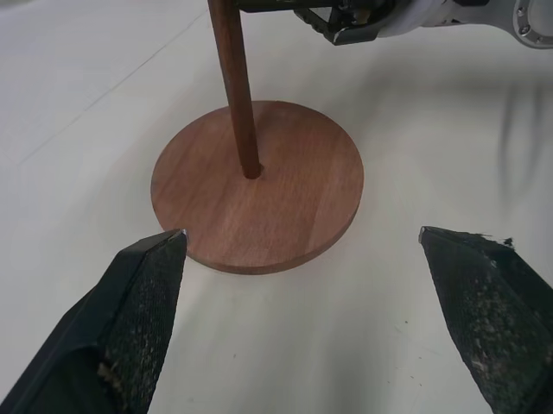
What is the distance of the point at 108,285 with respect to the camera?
0.067 meters

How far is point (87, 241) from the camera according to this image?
0.709 ft

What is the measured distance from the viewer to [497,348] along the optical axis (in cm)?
6.9

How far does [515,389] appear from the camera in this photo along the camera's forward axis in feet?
0.210

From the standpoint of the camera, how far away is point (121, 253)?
0.078 meters

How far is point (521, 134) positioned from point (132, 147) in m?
0.288

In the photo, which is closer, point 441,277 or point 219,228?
point 441,277

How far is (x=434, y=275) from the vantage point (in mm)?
97

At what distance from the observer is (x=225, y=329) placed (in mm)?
179

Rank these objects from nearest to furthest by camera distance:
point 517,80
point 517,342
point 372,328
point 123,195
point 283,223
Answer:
point 517,342 < point 372,328 < point 283,223 < point 123,195 < point 517,80

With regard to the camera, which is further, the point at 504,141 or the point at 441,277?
the point at 504,141

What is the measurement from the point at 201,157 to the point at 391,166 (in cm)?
13.2

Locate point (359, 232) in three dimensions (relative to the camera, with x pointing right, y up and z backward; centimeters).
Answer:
(5.1, -1.4, -20.7)

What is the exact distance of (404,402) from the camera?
0.154 m

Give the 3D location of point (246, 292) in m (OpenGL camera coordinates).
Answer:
(-0.016, -0.047, -0.190)

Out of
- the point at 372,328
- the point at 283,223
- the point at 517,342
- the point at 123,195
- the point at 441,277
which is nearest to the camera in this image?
the point at 517,342

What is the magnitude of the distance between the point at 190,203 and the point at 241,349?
9.5cm

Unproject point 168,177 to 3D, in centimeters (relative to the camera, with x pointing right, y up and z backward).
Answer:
(-7.3, 2.1, -23.0)

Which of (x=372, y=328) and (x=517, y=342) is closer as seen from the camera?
(x=517, y=342)

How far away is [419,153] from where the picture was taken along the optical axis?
238 millimetres

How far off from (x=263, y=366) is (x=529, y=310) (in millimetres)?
133

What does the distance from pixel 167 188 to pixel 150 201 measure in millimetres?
16

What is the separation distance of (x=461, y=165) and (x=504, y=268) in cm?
18.5
